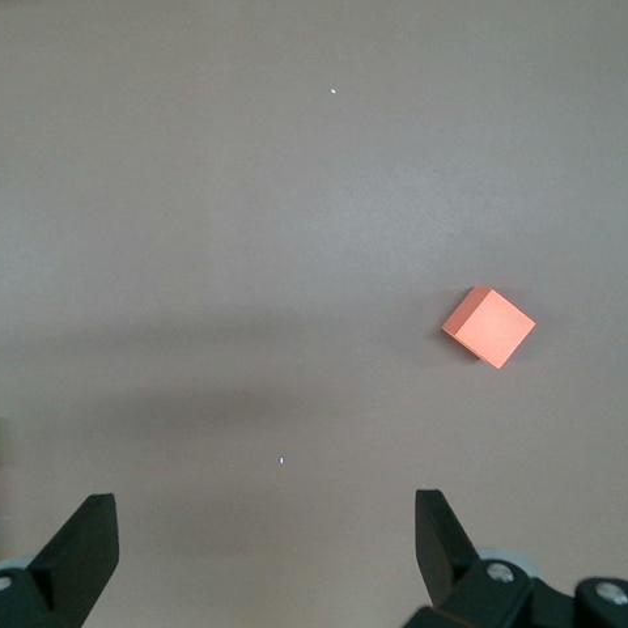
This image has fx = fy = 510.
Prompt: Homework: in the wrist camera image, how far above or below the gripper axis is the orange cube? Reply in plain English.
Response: Target offset 0.9 centimetres up.

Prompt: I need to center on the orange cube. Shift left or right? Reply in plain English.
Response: Right for the orange cube.

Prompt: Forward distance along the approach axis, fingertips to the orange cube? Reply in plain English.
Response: About 36.5 centimetres, forward only.

